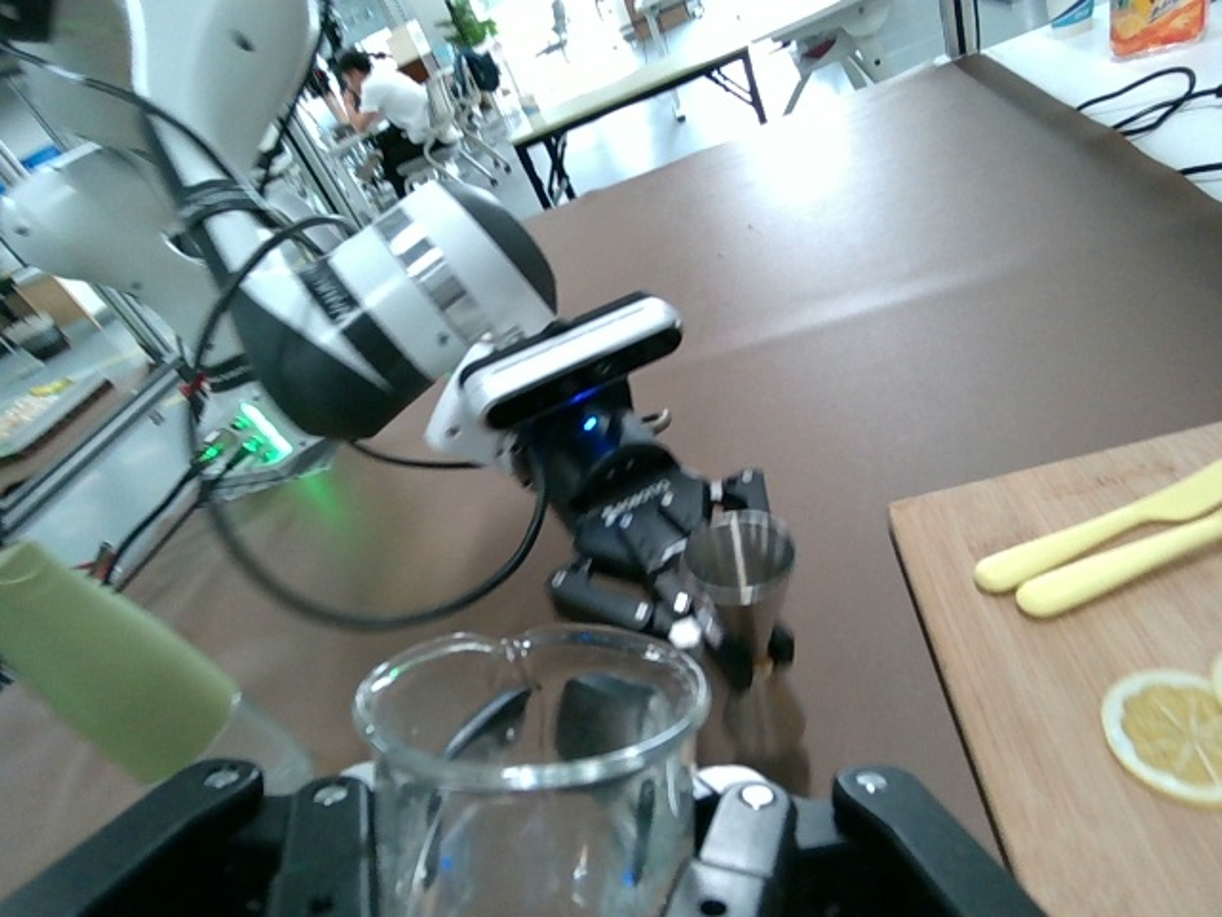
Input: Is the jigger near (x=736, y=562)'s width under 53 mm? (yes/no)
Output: Yes
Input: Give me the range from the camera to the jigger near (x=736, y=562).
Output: ~0.299 m
